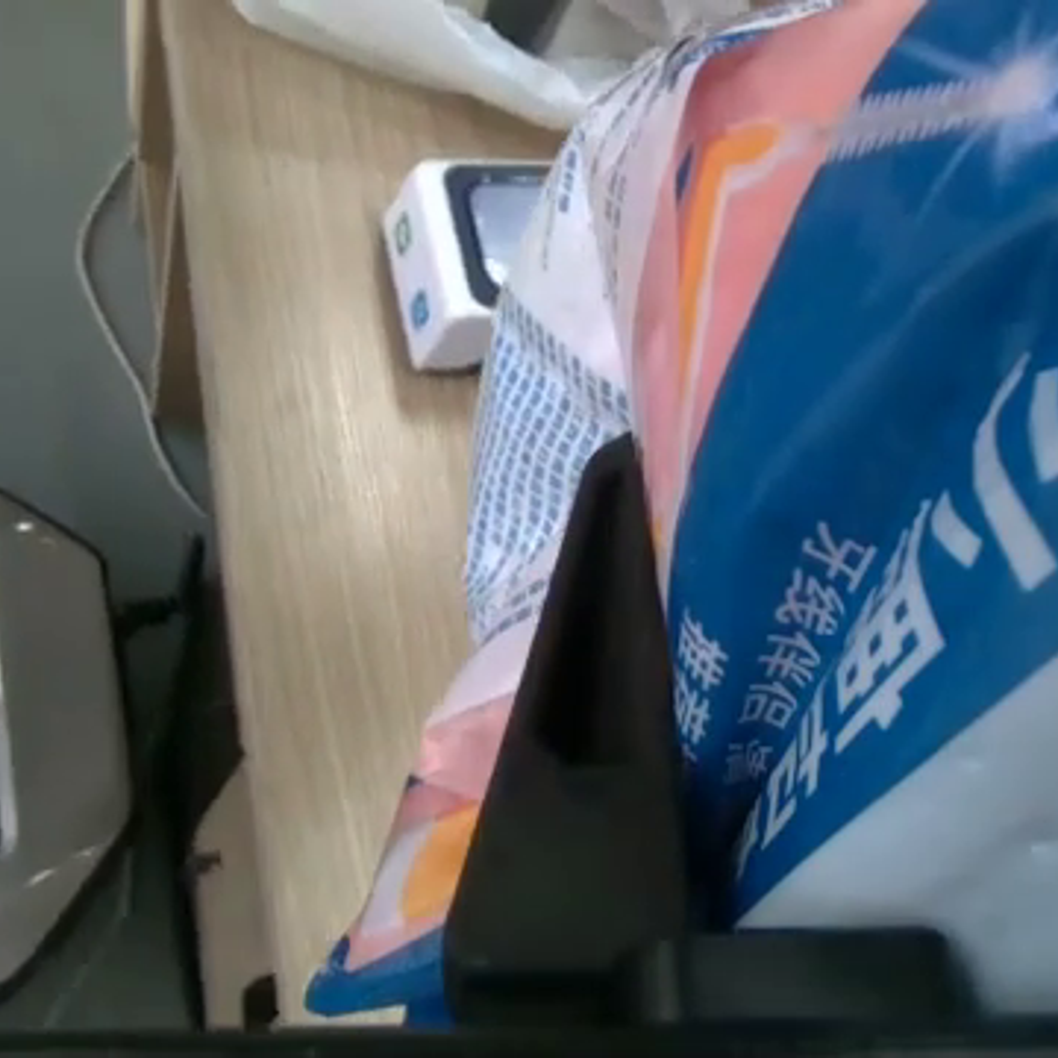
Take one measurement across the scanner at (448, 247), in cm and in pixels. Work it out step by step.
True size ≈ 10.6 cm
Edges: (409, 360), (479, 160)
Apparent size = sqrt((479 - 409)^2 + (360 - 160)^2) = 212 px
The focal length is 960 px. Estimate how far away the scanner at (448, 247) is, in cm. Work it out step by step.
Depth = focal length * true size / apparent size = 960 * 10.6 / 212 = 48.0 cm
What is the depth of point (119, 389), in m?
1.15
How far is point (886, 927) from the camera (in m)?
0.06
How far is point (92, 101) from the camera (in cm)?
126.9
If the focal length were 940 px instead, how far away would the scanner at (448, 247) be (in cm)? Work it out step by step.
Depth = focal length * true size / apparent size = 940 * 10.6 / 212 = 47.0 cm
